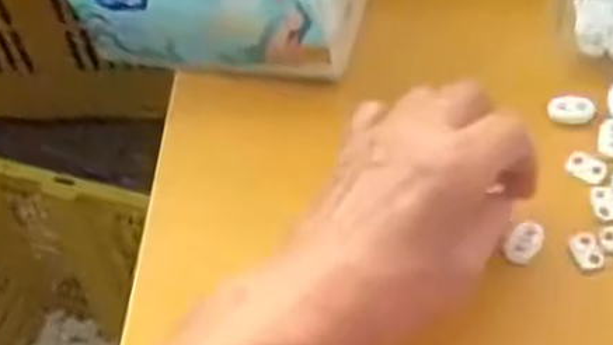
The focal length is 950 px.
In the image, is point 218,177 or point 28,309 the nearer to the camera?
point 218,177

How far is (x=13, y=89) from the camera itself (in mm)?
1132

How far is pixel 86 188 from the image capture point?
83.1 cm

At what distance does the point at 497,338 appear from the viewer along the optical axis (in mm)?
422

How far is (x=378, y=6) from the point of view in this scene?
0.568 m

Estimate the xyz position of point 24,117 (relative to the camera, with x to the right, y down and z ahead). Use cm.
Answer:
(-33.2, -6.5, 113.9)

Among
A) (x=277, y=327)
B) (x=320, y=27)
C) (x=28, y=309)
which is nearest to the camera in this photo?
(x=277, y=327)

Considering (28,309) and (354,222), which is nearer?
(354,222)

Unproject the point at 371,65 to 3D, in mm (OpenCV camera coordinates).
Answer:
(38, -63, 560)

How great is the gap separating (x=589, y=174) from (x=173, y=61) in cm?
22.6

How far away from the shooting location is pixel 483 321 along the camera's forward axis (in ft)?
1.395

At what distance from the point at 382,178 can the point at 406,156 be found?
0.043 feet

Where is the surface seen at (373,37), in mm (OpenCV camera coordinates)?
(40, -80, 564)

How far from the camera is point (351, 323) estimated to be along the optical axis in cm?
33.9

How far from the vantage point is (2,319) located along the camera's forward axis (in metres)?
0.923

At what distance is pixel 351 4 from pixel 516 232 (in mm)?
153

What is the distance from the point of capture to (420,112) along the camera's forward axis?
15.09 inches

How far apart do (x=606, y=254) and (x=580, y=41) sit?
12.0 cm

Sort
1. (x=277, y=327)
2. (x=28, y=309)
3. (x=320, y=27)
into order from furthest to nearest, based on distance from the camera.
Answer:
(x=28, y=309) > (x=320, y=27) > (x=277, y=327)

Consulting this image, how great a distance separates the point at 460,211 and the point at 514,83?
21.3 cm

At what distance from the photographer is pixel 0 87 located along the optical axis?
3.712 feet

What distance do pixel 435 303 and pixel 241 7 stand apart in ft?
0.626
